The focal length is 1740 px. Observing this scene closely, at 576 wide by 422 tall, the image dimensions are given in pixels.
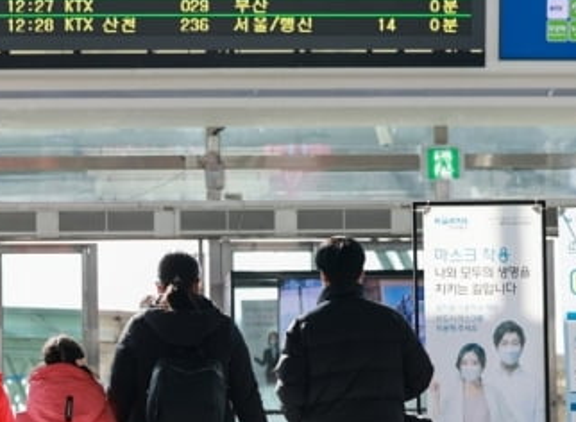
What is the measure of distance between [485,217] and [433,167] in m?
5.33

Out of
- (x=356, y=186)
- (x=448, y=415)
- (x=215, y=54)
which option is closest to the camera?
(x=448, y=415)

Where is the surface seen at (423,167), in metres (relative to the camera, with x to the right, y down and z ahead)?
(1.03, -0.33, 13.32)

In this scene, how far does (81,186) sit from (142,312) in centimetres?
674

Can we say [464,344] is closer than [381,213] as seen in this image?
Yes

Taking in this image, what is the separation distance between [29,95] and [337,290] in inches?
209

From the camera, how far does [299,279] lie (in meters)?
12.3

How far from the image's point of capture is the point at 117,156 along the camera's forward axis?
524 inches

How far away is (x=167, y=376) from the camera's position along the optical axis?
6378mm

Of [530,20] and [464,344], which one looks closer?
[464,344]

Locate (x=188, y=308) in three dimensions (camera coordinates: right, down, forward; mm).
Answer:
(-380, 373, 6633)

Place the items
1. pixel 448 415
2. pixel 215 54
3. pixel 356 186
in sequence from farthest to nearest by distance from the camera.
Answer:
pixel 356 186, pixel 215 54, pixel 448 415

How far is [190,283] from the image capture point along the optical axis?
6660 mm

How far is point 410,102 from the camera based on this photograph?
39.1ft

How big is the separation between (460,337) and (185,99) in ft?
14.3

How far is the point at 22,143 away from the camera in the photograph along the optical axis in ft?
43.5

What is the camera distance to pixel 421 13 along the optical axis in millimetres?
11378

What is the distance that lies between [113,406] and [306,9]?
17.0 feet

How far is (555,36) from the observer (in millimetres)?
11916

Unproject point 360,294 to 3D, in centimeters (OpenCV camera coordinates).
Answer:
(29, 34, 701)

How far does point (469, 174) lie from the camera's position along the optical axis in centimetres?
1355

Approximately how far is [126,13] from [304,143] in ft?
8.60

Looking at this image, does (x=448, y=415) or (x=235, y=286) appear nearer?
(x=448, y=415)
